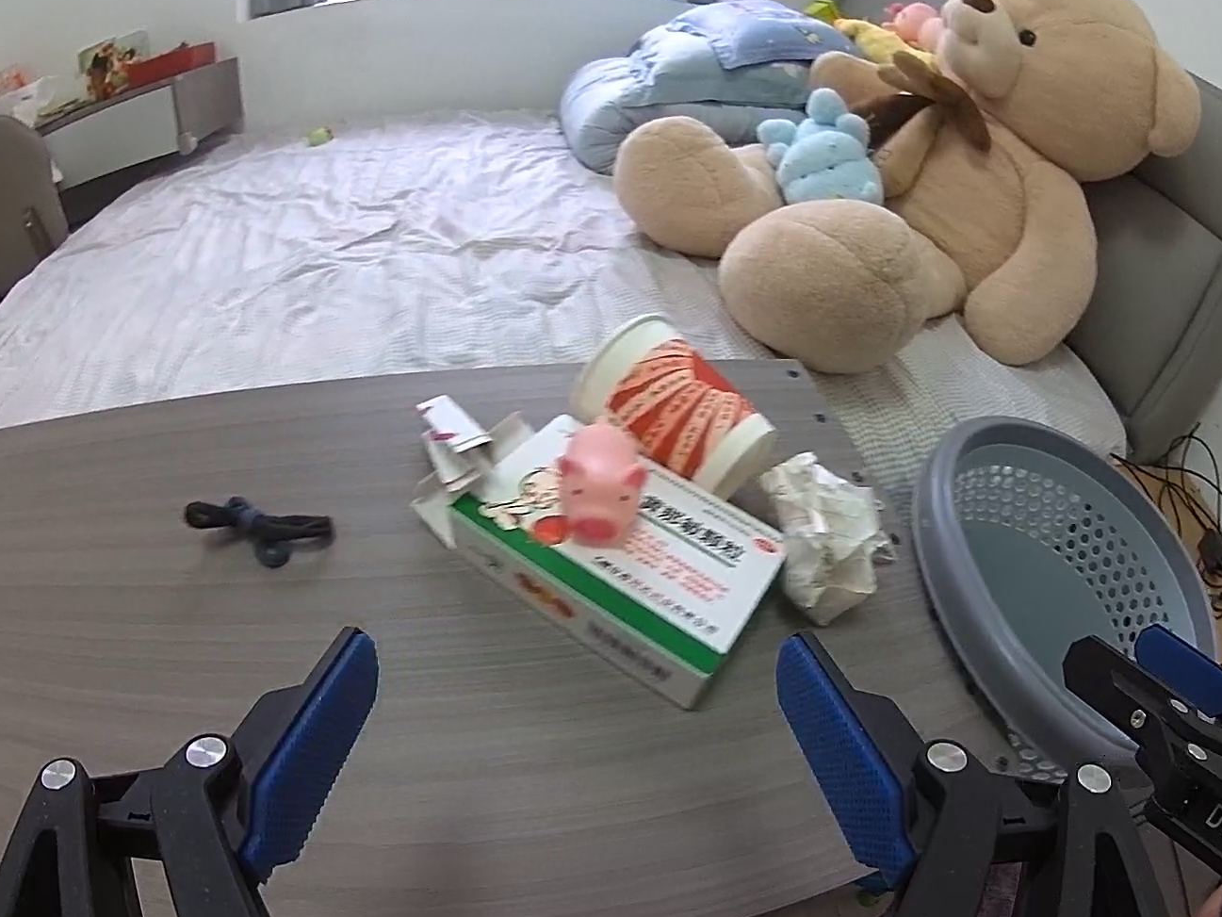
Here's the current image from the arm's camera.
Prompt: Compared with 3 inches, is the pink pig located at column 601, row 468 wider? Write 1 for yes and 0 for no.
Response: 0

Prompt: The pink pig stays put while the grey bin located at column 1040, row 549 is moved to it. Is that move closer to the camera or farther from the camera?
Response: closer

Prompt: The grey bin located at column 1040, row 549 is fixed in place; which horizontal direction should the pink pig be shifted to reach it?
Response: right

